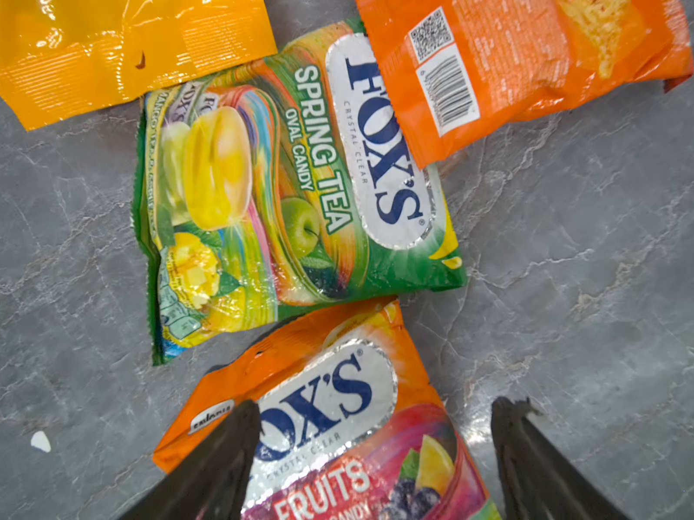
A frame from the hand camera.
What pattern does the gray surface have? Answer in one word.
Marbled
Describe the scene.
Four colorful packets lie on a gray, veined surface, seen from above. Two are Fox's Crystal Clear candy bags, one mostly green and one mostly orange, with a yellow packet at the top left and an orange one at the top right. Two dark gripper fingers reach in from the bottom edge.
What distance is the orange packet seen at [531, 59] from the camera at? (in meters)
0.113
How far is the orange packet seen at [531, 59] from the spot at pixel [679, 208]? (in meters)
0.102
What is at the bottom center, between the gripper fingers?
An orange bag of Fox's fruit candy
